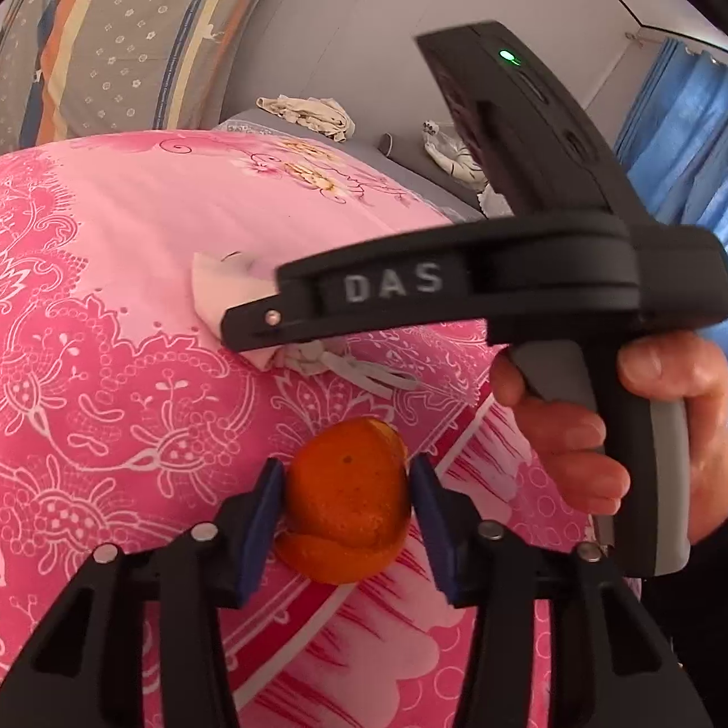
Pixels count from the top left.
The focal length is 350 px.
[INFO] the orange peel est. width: 4.2 centimeters
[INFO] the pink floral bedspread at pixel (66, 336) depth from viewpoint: 11.1 centimeters
